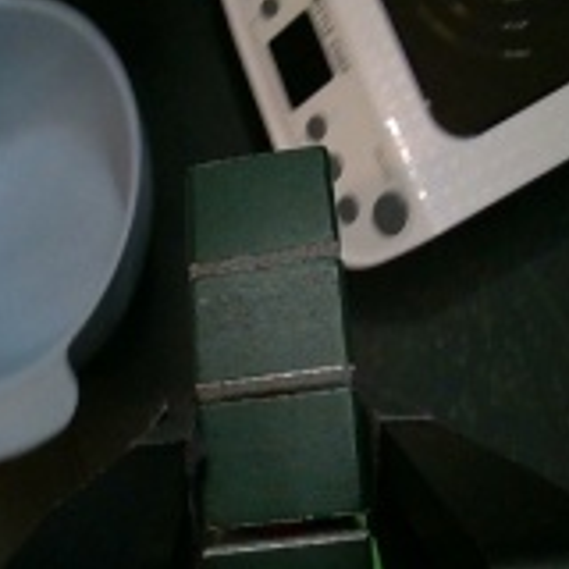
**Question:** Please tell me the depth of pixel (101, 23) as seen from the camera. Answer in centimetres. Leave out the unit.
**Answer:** 26.3

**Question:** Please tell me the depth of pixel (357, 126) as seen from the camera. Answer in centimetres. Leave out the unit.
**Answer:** 22.0

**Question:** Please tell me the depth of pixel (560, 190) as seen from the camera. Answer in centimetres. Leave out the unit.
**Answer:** 22.5

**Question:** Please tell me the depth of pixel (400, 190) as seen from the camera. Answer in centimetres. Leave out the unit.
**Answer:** 21.1

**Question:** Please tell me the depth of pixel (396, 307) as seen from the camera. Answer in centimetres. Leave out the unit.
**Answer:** 21.6

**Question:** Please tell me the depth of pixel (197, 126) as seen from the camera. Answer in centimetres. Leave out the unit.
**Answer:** 24.4

